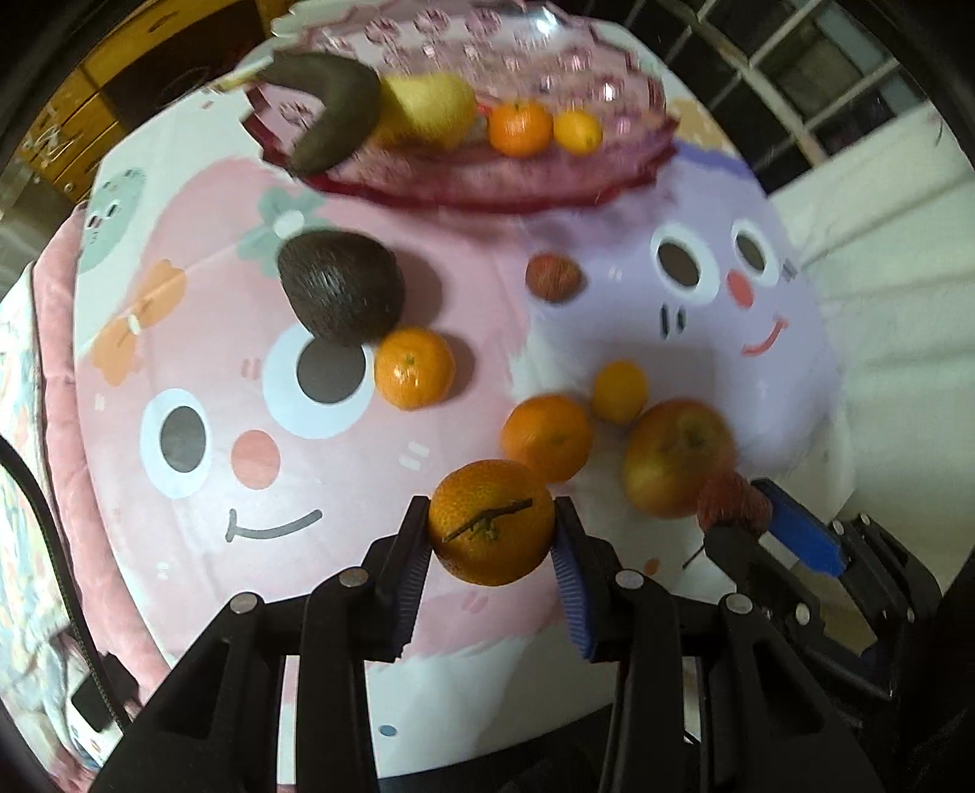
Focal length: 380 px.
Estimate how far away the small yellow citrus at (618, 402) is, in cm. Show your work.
Actual size ≈ 3.6 cm
Opposite edges: (615, 425), (625, 360)
Size in the image = √((625 − 615)² + (425 − 360)²) = 66 px
Distance from the camera = focal length × actual size ÷ size in the image = 380 × 3.6 ÷ 66 = 20.7 cm
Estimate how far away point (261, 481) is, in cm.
18.4
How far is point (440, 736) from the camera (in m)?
0.187
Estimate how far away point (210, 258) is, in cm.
18.5
